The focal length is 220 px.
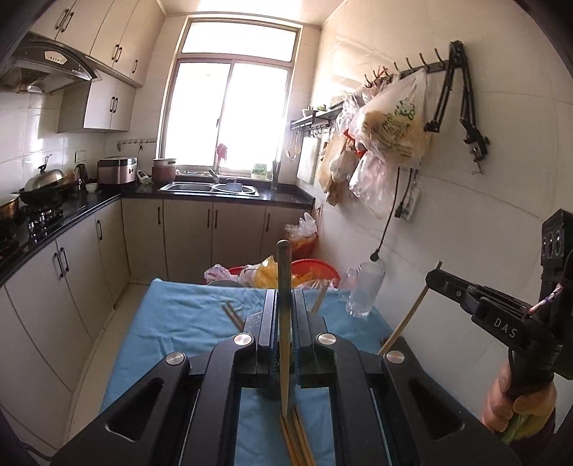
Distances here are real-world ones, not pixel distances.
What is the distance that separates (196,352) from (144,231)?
134.0 centimetres

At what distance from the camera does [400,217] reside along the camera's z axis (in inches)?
28.27

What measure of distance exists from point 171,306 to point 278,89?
204.5cm

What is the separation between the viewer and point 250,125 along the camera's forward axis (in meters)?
1.851

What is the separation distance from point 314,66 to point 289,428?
2402mm

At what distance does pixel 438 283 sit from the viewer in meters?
0.162

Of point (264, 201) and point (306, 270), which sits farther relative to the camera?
point (264, 201)

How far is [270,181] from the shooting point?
2002mm

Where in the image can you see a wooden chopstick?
(284, 344)

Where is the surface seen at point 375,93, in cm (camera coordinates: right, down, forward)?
(37.5, -60.1, 71.1)

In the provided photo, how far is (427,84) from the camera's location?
1.643 feet

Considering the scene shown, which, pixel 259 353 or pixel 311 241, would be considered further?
pixel 311 241

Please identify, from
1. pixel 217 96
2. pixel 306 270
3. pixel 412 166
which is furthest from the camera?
pixel 217 96

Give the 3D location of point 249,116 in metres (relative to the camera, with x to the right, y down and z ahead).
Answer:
(-0.335, -1.141, 1.815)

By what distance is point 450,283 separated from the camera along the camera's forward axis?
148 millimetres

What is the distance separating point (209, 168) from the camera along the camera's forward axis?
6.341 feet

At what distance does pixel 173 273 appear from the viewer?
5.170ft

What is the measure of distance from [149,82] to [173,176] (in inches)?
39.11

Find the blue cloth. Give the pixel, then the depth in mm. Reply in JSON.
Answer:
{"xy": [186, 315], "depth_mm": 493}
